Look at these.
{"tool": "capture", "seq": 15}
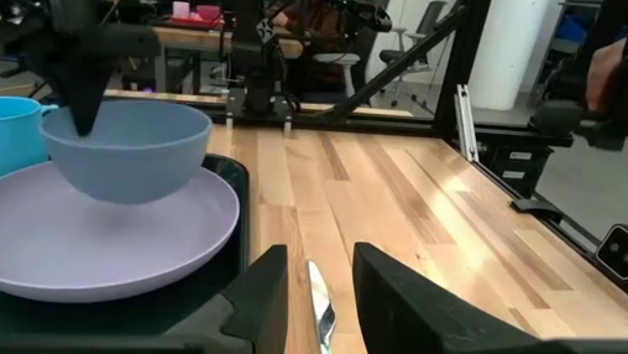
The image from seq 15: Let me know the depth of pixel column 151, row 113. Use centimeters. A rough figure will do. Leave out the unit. 42
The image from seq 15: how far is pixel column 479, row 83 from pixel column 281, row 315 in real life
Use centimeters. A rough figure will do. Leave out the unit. 419
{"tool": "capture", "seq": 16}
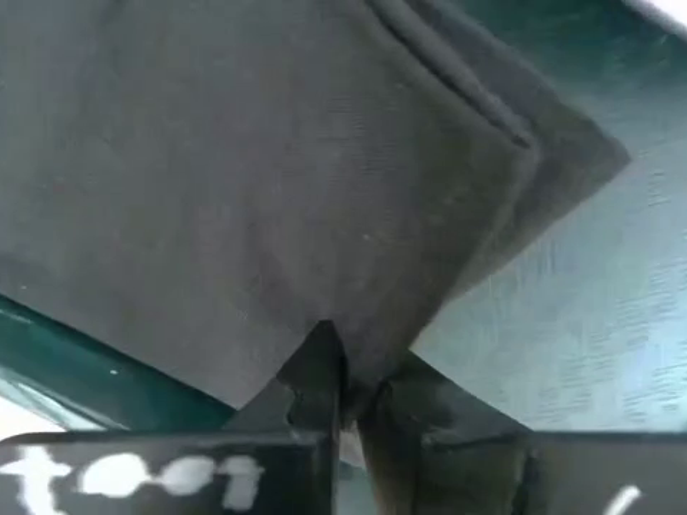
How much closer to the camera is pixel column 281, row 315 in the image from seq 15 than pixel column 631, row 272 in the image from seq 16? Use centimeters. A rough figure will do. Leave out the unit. 5
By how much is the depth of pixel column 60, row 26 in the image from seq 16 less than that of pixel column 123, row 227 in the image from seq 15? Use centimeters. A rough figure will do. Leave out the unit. 28
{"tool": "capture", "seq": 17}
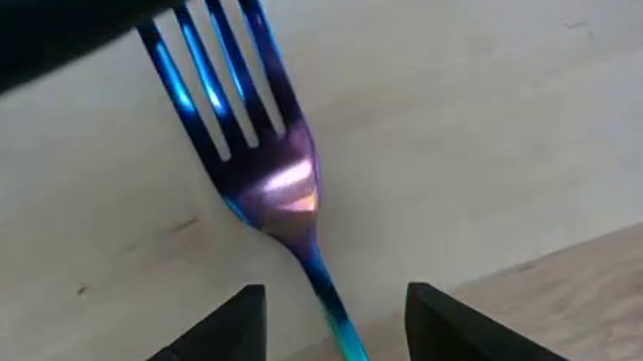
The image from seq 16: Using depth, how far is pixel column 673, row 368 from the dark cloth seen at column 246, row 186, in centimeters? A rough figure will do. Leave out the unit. 13
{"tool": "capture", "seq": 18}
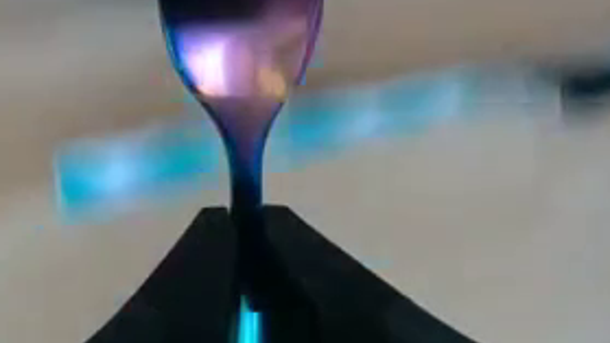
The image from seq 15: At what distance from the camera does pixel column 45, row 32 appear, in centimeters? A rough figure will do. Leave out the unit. 33
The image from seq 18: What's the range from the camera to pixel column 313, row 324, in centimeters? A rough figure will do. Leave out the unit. 7
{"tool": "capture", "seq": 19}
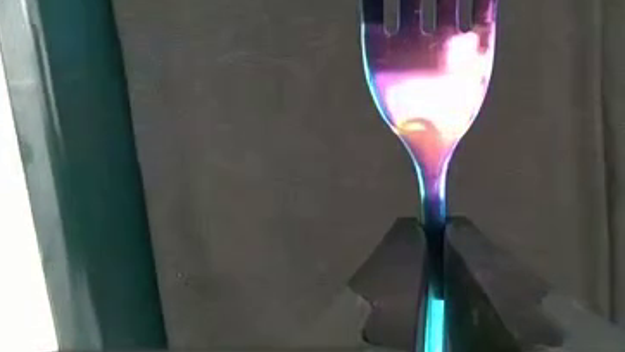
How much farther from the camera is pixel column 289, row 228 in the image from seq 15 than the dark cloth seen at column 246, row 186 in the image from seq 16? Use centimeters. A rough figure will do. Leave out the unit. 32
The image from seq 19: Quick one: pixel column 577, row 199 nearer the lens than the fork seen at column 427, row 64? Nope
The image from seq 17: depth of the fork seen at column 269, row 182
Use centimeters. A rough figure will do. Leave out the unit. 11
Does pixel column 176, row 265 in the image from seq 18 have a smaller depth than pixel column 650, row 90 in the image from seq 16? Yep
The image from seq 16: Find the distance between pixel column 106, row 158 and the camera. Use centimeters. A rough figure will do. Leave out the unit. 12
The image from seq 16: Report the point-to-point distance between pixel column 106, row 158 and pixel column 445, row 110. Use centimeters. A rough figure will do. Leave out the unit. 9
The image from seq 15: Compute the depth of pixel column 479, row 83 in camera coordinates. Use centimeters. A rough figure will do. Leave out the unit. 387
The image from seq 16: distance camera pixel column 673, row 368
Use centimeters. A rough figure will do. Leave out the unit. 14
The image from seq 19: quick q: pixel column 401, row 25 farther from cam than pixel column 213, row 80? Nope
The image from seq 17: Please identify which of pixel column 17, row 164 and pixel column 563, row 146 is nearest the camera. pixel column 17, row 164
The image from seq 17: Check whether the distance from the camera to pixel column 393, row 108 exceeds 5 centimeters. Yep
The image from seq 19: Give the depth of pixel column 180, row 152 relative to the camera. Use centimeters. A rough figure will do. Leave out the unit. 15
